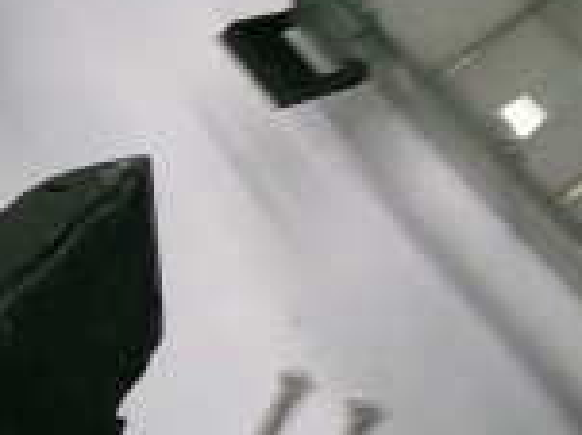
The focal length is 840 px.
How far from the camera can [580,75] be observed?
206mm

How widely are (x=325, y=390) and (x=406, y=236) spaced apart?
0.04 meters

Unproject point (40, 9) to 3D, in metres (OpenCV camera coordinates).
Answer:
(-0.074, -0.064, 0.265)

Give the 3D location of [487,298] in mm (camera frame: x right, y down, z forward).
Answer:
(45, 19, 190)

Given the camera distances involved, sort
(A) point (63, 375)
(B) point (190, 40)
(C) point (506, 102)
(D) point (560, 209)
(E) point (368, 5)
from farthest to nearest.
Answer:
1. (B) point (190, 40)
2. (C) point (506, 102)
3. (E) point (368, 5)
4. (D) point (560, 209)
5. (A) point (63, 375)

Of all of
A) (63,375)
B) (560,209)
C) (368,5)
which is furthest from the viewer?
(368,5)

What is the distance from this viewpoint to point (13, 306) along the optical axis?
0.07m

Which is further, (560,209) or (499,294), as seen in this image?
(499,294)

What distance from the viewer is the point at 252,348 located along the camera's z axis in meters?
0.20

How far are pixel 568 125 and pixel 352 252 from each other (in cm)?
6.3

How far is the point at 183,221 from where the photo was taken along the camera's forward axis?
8.67 inches

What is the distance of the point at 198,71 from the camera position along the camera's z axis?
24.0 centimetres

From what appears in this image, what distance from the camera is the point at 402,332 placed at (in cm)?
19.2

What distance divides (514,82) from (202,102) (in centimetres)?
8.5

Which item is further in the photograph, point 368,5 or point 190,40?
point 190,40

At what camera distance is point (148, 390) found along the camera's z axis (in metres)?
0.20

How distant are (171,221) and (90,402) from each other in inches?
5.54

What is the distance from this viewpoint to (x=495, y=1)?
8.13 inches

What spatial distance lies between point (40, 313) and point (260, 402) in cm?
12.7

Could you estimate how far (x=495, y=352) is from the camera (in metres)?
0.18

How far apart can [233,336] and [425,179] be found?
0.194 feet

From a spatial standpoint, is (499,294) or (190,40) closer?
(499,294)

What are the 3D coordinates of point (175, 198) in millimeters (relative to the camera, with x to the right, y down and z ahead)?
(-28, -6, 224)
